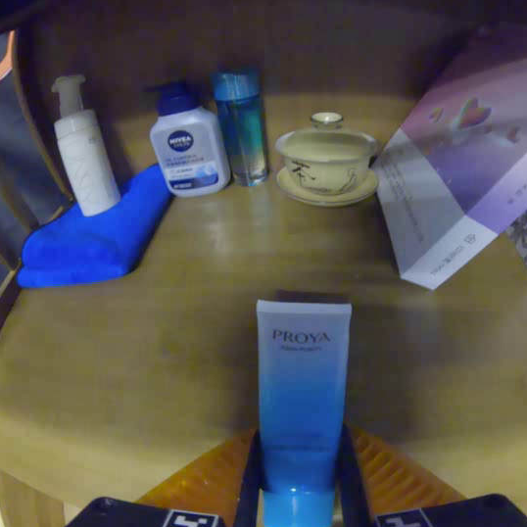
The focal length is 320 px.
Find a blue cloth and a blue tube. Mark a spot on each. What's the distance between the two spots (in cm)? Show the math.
Blue cloth: at (80, 251), depth ~ 20.6 cm
Blue tube: at (302, 329), depth ~ 11.2 cm
Difference in the image plane ~ 19.3 cm
Depth difference = 20.6 - 11.2 = 9.4 cm
Total distance = sqrt(difference in the image plane**2 + depth difference**2) = sqrt(19.3**2 + 9.4**2) = 21.5 cm
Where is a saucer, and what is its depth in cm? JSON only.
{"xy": [284, 179], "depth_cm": 24.6}
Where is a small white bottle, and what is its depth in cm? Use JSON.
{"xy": [184, 133], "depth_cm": 21.4}
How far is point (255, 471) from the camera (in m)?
0.10
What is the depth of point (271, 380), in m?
0.11
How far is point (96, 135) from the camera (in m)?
0.21
